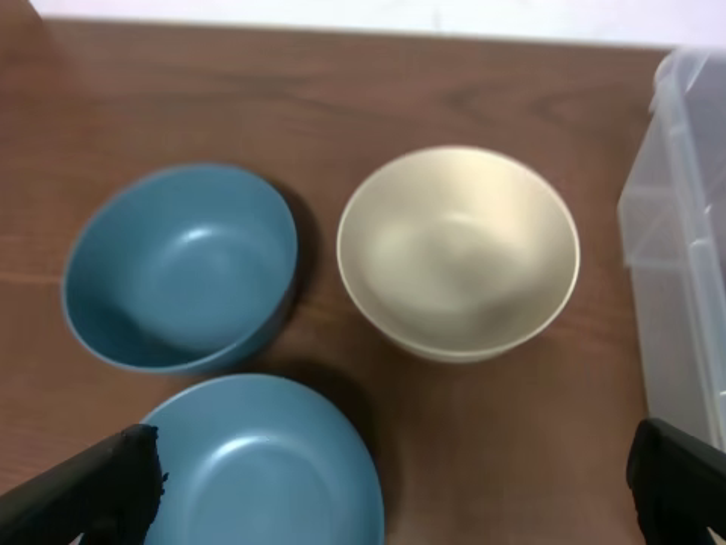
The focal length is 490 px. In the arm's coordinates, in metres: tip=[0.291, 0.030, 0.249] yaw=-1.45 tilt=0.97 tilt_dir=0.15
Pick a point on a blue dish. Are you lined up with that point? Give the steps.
Blue dish: pixel (177, 282)
Where the gripper would land, going straight down: (394, 518)
Offset right in the picture ~ -0.183 m
Offset up in the picture ~ 0.176 m
Picture right, in the arm's axes = (cos(yaw), sin(yaw)) = (cos(-1.45), sin(-1.45)) = (0.121, -0.993)
Picture up, in the arm's axes = (-sin(yaw), cos(yaw)) = (0.993, 0.121)
Move = offset right * picture right + offset up * picture up = -0.183 * (0.121, -0.993) + 0.176 * (0.993, 0.121) = (0.153, 0.203) m
Target = tip + move = (0.291, 0.030) + (0.153, 0.203) = (0.444, 0.233) m
Distance to move = sqrt(0.153**2 + 0.203**2) = 0.254 m
Lined up (within 0.02 m)? 0.254 >= 0.02, so no
